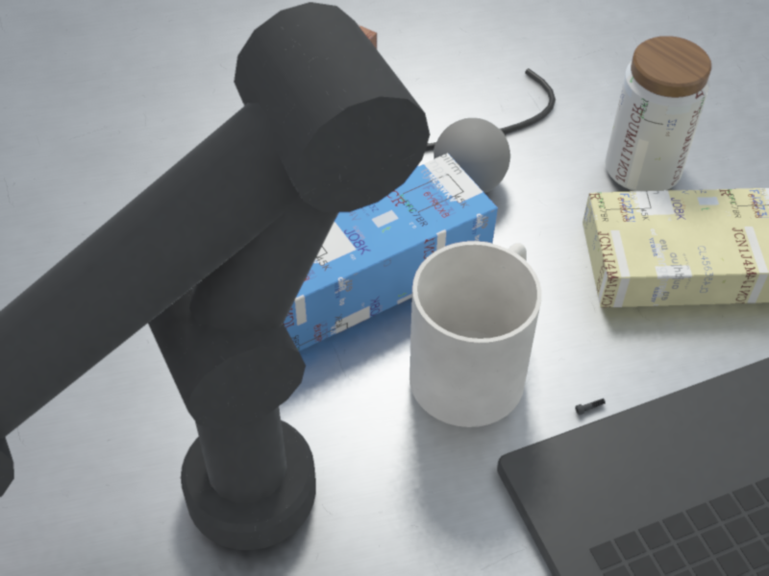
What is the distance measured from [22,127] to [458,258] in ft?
1.519

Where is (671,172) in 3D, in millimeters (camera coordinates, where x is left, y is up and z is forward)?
(-247, 100, 931)

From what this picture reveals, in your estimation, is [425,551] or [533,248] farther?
[533,248]

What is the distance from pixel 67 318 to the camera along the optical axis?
0.543 m

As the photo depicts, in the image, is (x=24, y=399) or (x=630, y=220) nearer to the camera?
(x=24, y=399)

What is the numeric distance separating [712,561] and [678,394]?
0.134 meters

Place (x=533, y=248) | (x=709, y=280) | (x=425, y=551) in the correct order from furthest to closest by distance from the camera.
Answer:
(x=533, y=248) → (x=709, y=280) → (x=425, y=551)

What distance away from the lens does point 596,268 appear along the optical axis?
0.883 metres

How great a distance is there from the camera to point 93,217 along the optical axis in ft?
3.056

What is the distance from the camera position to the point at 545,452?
777mm

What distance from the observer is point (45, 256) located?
2.965 ft

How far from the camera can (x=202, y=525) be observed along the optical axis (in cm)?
73.1

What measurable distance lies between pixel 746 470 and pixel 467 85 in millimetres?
459

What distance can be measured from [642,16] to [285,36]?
2.273 ft

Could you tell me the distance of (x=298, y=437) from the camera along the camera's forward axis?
2.484ft

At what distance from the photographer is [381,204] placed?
85.5cm

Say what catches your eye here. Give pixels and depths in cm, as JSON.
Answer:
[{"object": "bolt", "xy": [588, 406], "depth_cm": 80.9}, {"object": "ball", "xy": [476, 151], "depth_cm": 90.0}]

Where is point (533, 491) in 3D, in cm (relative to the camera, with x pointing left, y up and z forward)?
(-10.4, -14.2, 75.8)
